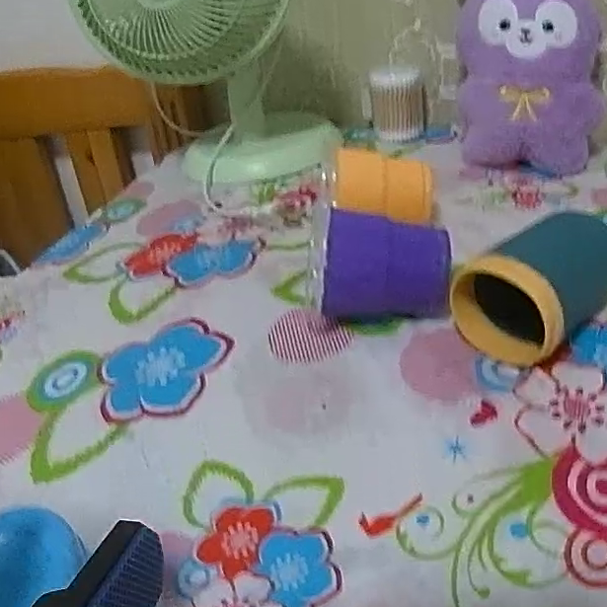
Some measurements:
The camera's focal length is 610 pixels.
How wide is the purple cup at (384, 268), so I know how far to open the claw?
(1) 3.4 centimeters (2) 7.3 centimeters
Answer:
2
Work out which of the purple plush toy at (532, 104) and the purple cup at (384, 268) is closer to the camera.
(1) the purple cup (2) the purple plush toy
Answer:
1
